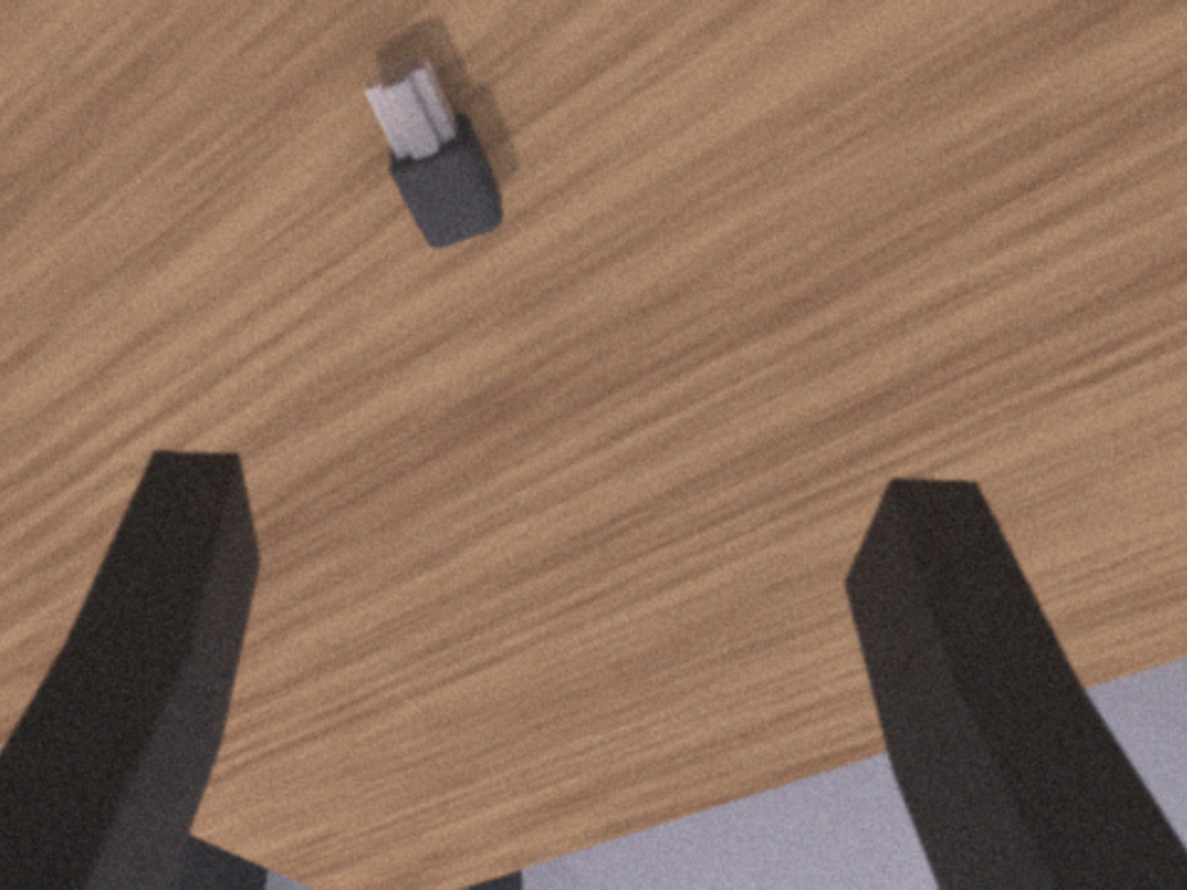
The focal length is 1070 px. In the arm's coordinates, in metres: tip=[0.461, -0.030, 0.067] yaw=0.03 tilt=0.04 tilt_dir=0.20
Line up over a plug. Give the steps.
Plug: pixel (433, 154)
Going straight down, the gripper lands at: (518, 5)
Gap right in the image ≈ -0.015 m
Gap up in the image ≈ -0.023 m
Image right, in the arm's axes = (cos(yaw), sin(yaw)) = (cos(0.03), sin(0.03)) = (1.000, 0.030)
Image up, in the arm's axes = (-sin(yaw), cos(yaw)) = (-0.030, 1.000)
Move = gap right × image right + gap up × image up = -0.015 × (1.000, 0.030) + (-0.023) × (-0.030, 1.000) = (-0.014, -0.023) m
Target = tip + move = (0.461, -0.030) + (-0.014, -0.023) = (0.447, -0.053) m
Length of the move = √((-0.014)² + (-0.023)²) = 0.027 m
Lined up before the move (within 0.02 m)? 0.027 ≥ 0.02, so no
